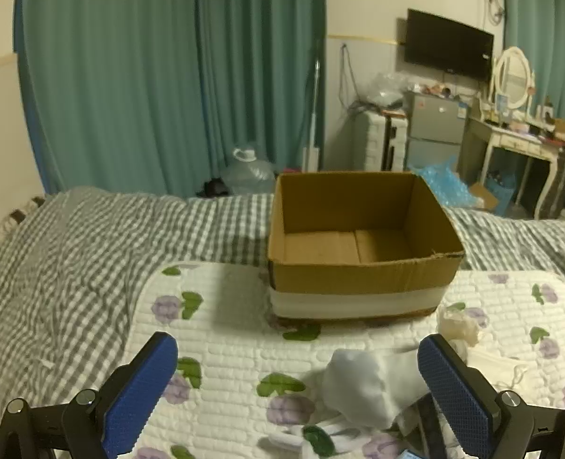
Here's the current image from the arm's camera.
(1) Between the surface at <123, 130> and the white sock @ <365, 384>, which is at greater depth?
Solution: The surface at <123, 130>, I'd say.
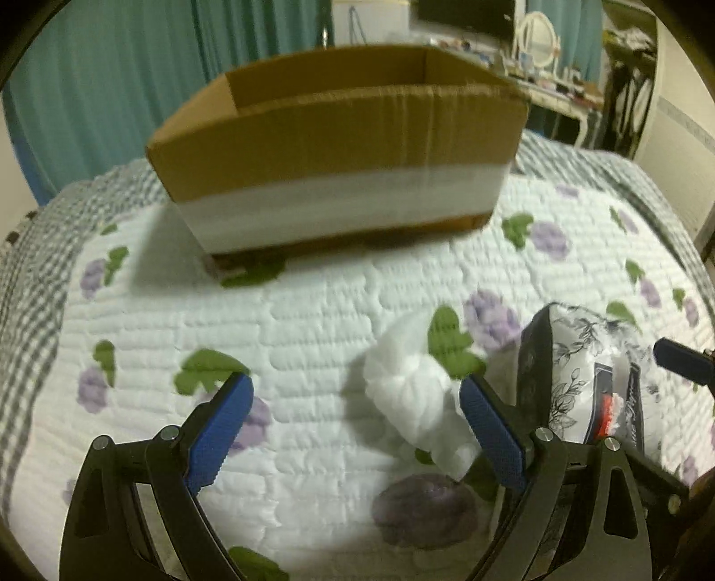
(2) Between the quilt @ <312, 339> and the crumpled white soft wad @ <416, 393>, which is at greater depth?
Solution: The quilt, I'd say.
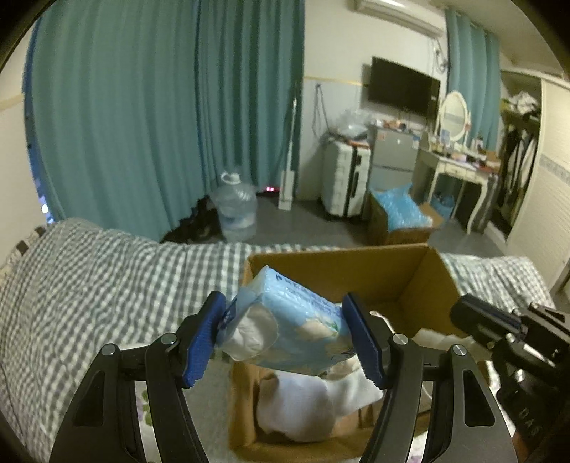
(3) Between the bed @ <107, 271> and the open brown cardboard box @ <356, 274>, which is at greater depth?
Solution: The bed, I'd say.
